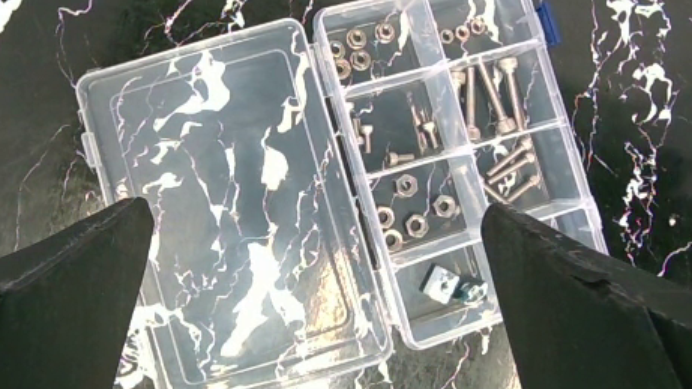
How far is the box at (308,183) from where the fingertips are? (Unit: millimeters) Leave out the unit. 209
